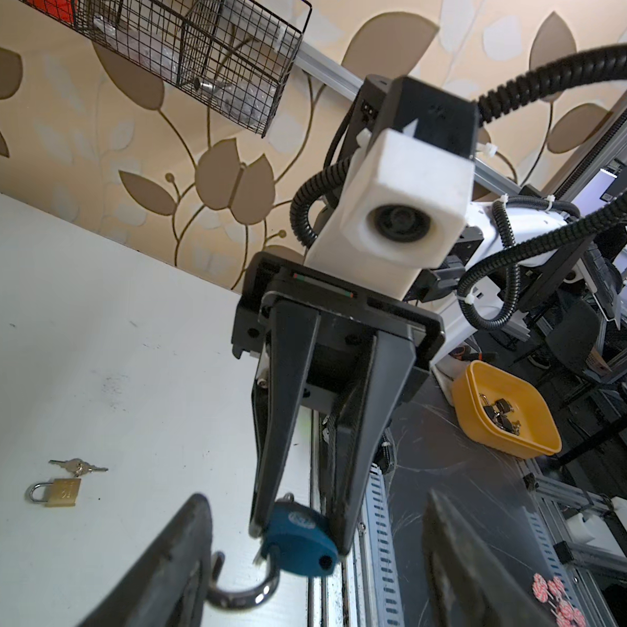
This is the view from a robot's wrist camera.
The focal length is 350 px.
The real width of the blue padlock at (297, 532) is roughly 2.3 cm.
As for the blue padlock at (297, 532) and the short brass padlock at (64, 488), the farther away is the short brass padlock.
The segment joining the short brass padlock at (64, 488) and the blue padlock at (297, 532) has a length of 37.3 cm.
